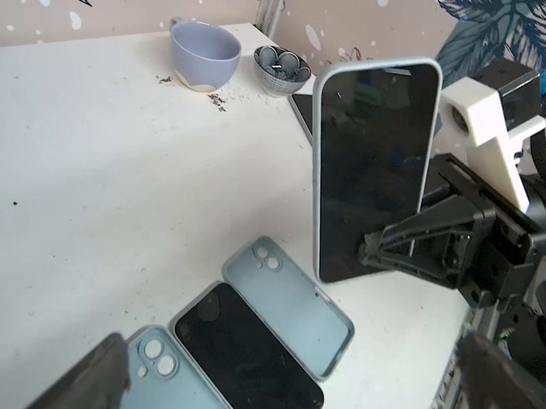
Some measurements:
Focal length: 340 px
Image-frame direction for moving the black phone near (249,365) into line with the gripper: left or right?
Answer: right
Please determine whether the phone case near (295,309) is within 100mm of the gripper's fingertips in straight-line distance. Reply YES or NO.
Answer: NO.
Along the gripper's pointing axis, does a displacement of 62mm leave the fingertips short of the plane level with the black phone? Reply YES or NO.
Answer: YES.
